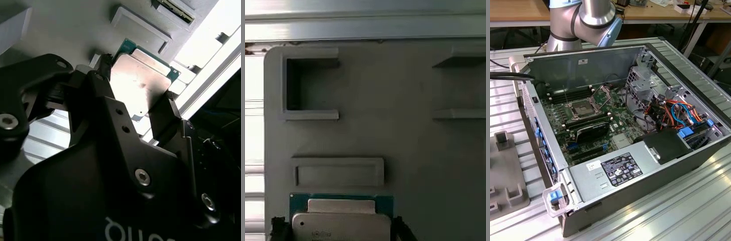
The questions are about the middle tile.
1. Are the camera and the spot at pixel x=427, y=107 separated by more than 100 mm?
Yes
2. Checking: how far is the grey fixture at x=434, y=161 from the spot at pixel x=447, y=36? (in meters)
0.082 m
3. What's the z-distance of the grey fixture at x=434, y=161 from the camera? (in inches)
9.2 in
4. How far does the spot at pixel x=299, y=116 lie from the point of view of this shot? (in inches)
7.4 in
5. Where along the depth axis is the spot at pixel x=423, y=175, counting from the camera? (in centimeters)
23.2 cm
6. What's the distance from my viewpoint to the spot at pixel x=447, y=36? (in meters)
0.238 m
